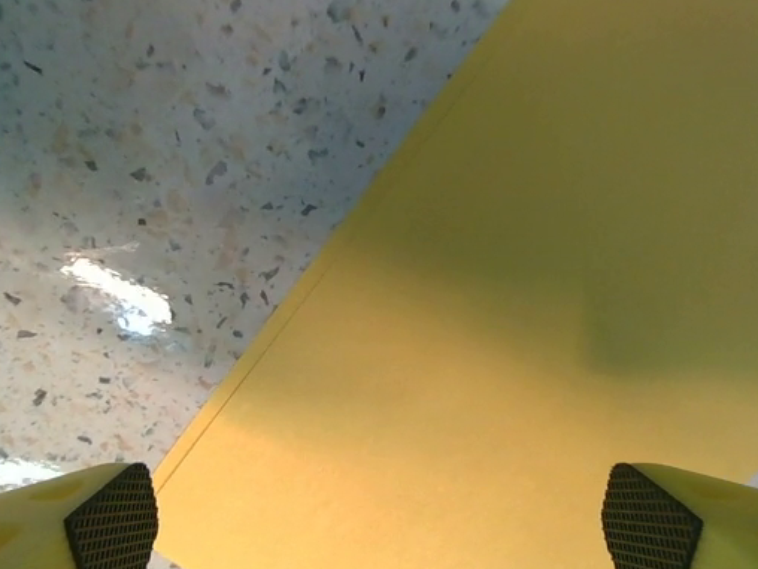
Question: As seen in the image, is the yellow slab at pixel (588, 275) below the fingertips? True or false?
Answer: False.

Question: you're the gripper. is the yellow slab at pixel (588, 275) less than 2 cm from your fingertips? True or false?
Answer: False.

